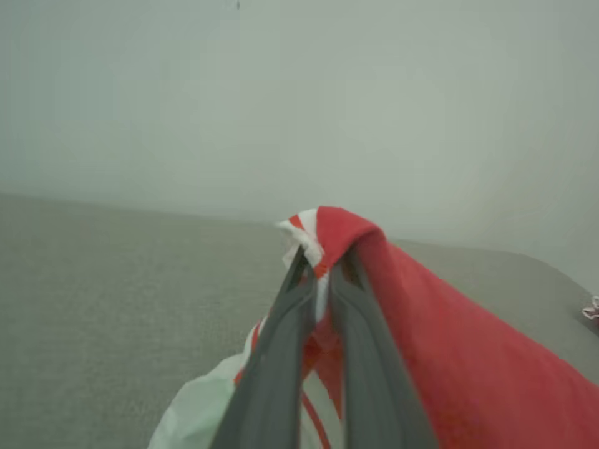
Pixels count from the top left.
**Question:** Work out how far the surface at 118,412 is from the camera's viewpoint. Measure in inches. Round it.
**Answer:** Looks like 7 in.

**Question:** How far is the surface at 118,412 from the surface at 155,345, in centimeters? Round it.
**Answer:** Straight line: 5 cm.

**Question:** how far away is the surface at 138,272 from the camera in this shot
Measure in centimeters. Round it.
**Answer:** Its depth is about 29 cm.

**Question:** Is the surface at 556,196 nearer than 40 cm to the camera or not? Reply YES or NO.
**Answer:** NO

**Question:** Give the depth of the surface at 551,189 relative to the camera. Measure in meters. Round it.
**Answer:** It's 0.67 m away.

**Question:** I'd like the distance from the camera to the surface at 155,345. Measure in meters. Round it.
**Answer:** 0.22 m or so.

